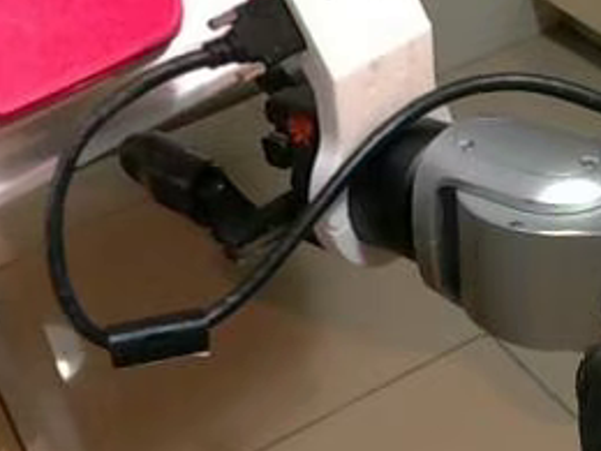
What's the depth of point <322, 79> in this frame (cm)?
29.5 centimetres
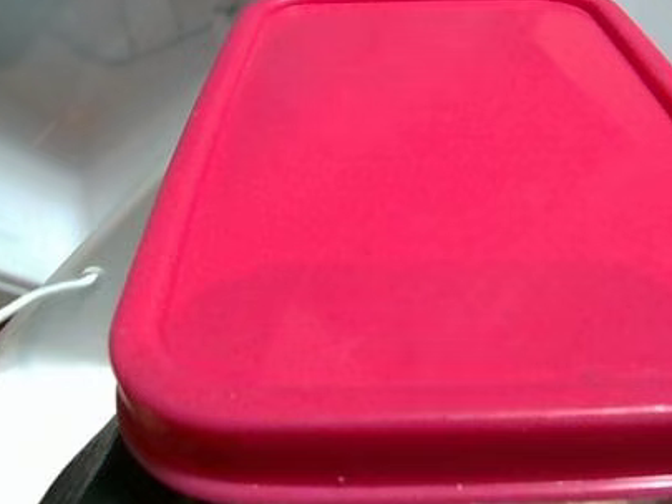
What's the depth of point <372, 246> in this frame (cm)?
6.3 centimetres
